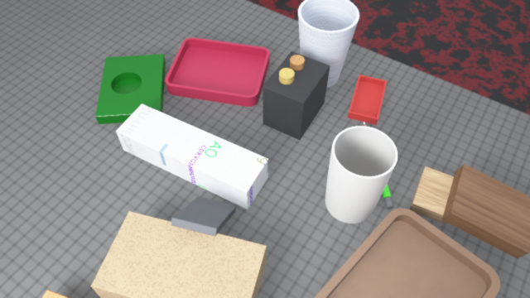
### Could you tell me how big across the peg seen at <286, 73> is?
17 millimeters

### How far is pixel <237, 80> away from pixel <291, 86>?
117 millimeters

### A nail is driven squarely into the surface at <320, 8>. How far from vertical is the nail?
84 deg

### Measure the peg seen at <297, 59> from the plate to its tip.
9 millimeters

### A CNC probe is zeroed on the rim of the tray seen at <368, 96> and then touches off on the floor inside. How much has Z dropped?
8 millimeters

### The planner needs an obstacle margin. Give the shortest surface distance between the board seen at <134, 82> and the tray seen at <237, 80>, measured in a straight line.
4 millimeters

